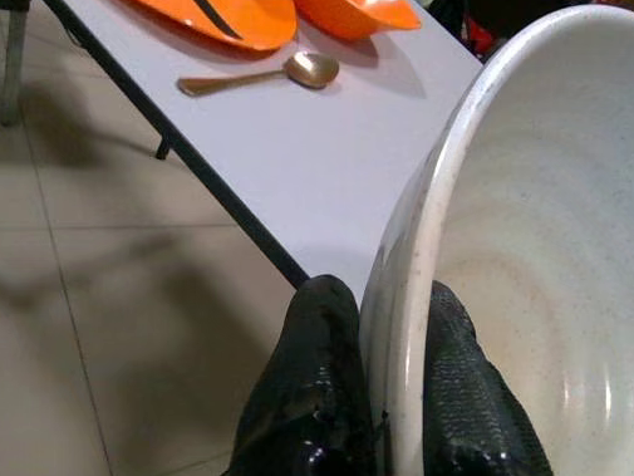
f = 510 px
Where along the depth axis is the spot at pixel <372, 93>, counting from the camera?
50.3 centimeters
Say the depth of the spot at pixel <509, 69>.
7.5 centimeters
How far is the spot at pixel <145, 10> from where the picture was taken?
37.5 centimeters
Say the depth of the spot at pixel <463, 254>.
13.7 centimeters
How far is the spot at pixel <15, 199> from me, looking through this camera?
99.2 centimeters
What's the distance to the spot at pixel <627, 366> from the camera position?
15.2 centimeters
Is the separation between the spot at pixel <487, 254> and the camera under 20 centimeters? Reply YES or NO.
YES
